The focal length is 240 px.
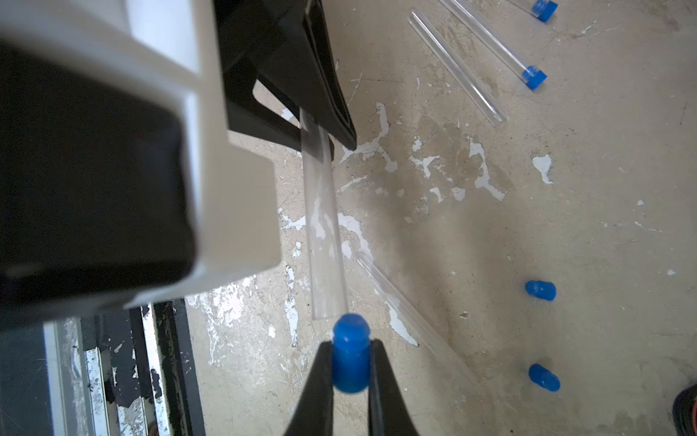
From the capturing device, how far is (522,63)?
0.273 m

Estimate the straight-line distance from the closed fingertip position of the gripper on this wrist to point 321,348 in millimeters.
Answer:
13

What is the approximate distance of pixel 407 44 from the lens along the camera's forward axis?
269mm

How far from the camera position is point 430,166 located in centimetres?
25.2

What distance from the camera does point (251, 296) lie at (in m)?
0.228

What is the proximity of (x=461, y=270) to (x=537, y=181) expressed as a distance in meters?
0.123

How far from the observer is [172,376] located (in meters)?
0.223

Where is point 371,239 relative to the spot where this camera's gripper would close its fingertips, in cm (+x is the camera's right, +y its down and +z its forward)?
(2.4, -3.0, 14.5)

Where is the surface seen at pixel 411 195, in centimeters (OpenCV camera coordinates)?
(6.5, -2.1, 24.7)

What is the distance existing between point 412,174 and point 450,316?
134mm

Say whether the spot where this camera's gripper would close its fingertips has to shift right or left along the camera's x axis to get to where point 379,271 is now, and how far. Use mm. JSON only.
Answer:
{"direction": "right", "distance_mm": 31}

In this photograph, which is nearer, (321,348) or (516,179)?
(321,348)

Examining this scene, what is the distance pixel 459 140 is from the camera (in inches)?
10.14

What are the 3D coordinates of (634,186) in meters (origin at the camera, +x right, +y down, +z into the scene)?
(0.309, -0.030, 0.262)

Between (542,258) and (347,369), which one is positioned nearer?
(347,369)

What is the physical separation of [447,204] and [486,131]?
87mm

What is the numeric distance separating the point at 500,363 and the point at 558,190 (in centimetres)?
17.4

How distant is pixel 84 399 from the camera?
0.680 ft

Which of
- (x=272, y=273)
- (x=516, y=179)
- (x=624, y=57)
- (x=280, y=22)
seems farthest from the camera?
(x=624, y=57)

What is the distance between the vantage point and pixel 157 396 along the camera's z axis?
0.212 m

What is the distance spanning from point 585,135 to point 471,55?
148 mm

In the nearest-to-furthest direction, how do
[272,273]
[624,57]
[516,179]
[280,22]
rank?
1. [280,22]
2. [272,273]
3. [516,179]
4. [624,57]

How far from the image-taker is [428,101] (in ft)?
0.857

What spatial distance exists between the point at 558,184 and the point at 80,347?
18.80 inches

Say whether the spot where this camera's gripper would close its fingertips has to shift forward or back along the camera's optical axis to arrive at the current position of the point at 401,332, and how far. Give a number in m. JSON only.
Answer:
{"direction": "forward", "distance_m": 0.135}

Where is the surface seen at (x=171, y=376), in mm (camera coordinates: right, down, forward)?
(-160, 135, 222)
